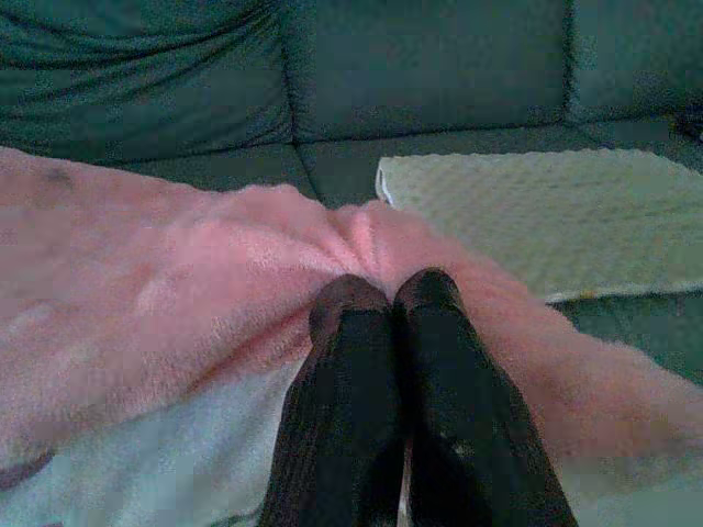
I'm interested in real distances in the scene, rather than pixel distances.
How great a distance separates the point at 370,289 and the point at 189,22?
2.090 ft

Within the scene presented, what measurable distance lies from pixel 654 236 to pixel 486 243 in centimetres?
17.5

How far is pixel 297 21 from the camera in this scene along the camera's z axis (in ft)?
2.188

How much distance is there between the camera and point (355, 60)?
683 mm

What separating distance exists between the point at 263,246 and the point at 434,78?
678mm

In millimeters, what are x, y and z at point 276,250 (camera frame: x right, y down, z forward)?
(-19, -2, 111)

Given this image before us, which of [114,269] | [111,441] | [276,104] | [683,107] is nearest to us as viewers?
[111,441]

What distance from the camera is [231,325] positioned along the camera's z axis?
0.322 ft

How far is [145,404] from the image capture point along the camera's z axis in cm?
9.4

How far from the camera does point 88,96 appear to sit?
577 mm

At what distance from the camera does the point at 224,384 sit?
0.099m

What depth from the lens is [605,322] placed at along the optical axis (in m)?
0.430

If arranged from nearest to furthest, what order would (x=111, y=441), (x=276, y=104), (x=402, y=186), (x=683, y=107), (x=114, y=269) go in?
(x=111, y=441) → (x=114, y=269) → (x=402, y=186) → (x=276, y=104) → (x=683, y=107)

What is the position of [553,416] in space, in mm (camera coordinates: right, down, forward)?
(37, 29, 81)

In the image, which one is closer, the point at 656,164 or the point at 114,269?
the point at 114,269

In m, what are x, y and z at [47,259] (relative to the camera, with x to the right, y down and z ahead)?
(-0.099, 0.000, 0.142)

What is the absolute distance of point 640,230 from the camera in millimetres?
453

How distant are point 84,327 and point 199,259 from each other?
0.102 feet

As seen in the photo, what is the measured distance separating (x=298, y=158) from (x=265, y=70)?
5.58 inches

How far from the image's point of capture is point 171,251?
12.6cm

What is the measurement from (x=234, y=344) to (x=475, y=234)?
382 millimetres

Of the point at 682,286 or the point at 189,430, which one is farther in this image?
the point at 682,286

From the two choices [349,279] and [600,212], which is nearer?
[349,279]
